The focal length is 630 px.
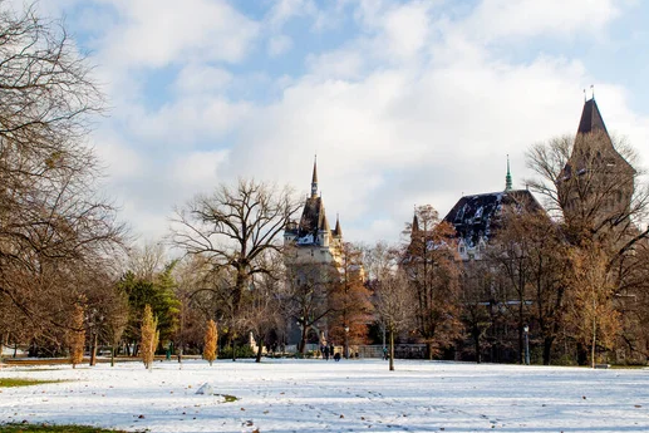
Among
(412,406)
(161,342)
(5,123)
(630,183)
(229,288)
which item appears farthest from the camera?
(161,342)

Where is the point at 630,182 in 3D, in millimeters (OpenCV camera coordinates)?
(19036, -2104, 38529)

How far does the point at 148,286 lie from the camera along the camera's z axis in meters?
49.5

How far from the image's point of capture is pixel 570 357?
141 feet

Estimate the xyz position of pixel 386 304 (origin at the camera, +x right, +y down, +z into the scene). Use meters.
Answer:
(3.79, 5.42, 38.38)

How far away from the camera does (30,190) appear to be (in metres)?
9.46

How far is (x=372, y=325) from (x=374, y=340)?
3179mm

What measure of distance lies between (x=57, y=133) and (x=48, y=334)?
4.05 meters

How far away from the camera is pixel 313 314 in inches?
2208

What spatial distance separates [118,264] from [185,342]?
51.1m

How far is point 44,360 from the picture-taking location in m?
46.0

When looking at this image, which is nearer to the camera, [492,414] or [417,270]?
[492,414]

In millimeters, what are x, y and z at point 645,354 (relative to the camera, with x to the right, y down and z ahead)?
(22728, 9767, 43569)

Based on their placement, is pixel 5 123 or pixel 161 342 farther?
pixel 161 342

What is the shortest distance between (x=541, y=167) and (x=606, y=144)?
429 cm

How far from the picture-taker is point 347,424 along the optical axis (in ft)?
37.3

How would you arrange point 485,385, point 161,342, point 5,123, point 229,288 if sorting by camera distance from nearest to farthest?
point 5,123 → point 485,385 → point 229,288 → point 161,342

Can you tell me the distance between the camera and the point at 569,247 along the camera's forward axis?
38.1 m

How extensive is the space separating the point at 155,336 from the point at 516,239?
79.8ft

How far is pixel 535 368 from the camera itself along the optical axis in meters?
33.5

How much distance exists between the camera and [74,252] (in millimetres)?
10377

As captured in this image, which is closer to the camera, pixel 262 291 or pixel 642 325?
pixel 642 325

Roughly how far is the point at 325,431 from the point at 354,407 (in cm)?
344
